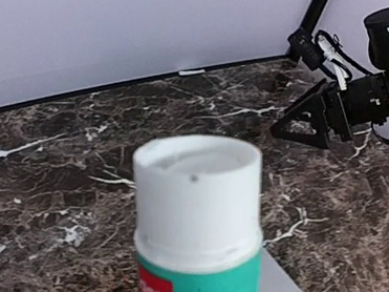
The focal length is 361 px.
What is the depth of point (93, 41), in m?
0.582
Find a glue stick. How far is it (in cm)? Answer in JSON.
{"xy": [198, 239], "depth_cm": 5.4}
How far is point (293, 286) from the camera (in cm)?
41.9
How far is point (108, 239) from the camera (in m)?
0.410
